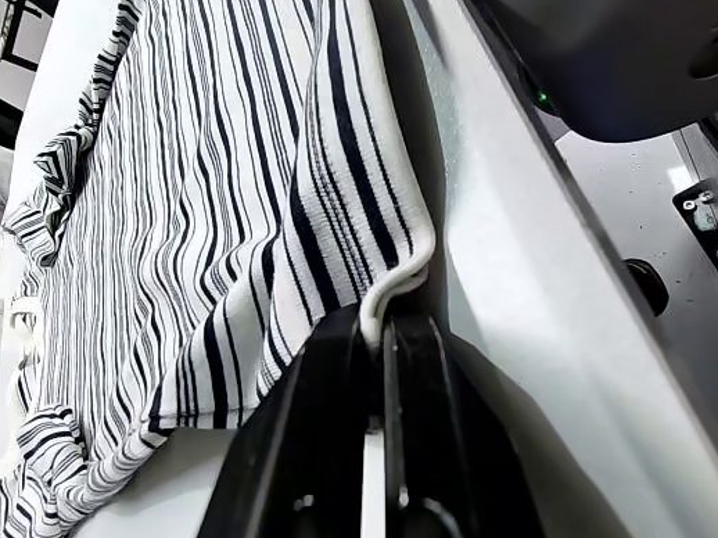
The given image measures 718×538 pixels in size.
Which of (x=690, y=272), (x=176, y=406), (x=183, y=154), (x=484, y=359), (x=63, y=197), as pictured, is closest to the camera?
(x=484, y=359)

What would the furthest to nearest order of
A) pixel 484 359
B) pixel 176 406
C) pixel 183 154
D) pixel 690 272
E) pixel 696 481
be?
pixel 690 272, pixel 183 154, pixel 176 406, pixel 484 359, pixel 696 481

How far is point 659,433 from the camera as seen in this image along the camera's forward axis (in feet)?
0.200

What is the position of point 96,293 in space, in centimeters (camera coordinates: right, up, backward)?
(-16.6, -1.6, -27.9)

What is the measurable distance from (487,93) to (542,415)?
0.224 ft

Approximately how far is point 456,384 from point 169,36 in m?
0.270

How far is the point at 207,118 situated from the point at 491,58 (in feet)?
0.459

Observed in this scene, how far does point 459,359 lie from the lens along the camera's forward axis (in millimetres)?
70

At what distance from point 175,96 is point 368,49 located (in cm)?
16.1

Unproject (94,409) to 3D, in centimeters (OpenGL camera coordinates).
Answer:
(-14.6, -7.9, -23.9)

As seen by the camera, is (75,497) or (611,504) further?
(75,497)

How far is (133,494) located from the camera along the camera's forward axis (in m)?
0.188

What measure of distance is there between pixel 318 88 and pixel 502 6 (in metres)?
0.051

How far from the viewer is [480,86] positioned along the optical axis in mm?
95

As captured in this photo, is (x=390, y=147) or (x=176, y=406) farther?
(x=176, y=406)

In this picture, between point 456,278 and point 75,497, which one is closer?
point 456,278

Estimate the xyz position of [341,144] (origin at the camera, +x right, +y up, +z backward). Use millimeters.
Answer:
(-4, 30, -105)

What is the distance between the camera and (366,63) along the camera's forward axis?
0.104 meters

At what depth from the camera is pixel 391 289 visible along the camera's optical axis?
9.0 cm

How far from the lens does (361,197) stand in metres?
0.100

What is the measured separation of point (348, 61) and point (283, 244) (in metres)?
0.048

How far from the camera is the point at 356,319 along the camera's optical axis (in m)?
0.087

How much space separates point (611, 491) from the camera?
64 mm
